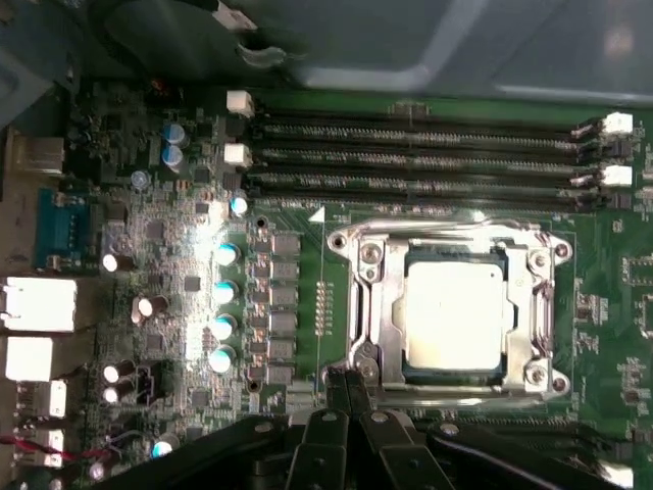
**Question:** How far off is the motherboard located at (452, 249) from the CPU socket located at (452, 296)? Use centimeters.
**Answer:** approximately 2.0 centimeters

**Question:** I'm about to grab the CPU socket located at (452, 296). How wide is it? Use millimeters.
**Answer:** approximately 84 millimeters

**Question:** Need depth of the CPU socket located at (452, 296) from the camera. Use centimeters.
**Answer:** approximately 16.2 centimeters

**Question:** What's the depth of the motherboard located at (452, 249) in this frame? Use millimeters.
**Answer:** approximately 168 millimeters

